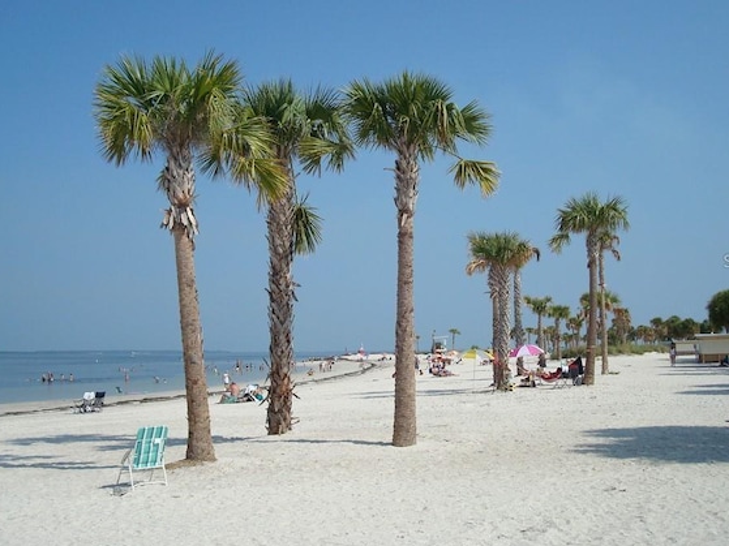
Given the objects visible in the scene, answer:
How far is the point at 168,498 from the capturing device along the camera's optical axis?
9.82m

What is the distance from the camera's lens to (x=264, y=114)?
50.8 ft

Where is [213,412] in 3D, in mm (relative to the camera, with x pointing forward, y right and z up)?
(25667, -5233, -4827)

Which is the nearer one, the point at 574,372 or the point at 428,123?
the point at 428,123

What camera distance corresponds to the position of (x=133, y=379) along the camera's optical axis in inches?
3090

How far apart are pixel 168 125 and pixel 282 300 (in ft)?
16.2

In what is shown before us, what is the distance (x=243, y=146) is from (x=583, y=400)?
14419mm

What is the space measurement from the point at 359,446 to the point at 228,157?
594 centimetres

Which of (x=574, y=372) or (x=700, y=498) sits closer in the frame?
(x=700, y=498)

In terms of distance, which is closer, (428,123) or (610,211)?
(428,123)

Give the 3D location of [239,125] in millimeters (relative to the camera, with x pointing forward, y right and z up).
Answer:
(12659, -2153, 2537)

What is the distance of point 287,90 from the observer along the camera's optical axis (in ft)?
50.9

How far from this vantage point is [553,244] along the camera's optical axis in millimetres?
33302

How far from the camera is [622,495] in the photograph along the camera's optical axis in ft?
28.3

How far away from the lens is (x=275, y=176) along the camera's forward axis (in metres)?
12.8

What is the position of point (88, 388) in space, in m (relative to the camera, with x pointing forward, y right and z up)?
(60.30, -22.39, -9.39)

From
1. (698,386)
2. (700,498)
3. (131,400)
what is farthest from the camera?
(131,400)

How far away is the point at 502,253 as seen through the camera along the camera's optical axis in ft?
96.9

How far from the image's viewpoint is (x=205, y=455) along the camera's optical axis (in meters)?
12.3

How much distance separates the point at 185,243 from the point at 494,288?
19.7 m

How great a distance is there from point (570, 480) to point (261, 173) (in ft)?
23.0

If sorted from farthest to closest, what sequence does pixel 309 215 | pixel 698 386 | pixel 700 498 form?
1. pixel 698 386
2. pixel 309 215
3. pixel 700 498

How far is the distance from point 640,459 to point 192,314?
7.46m
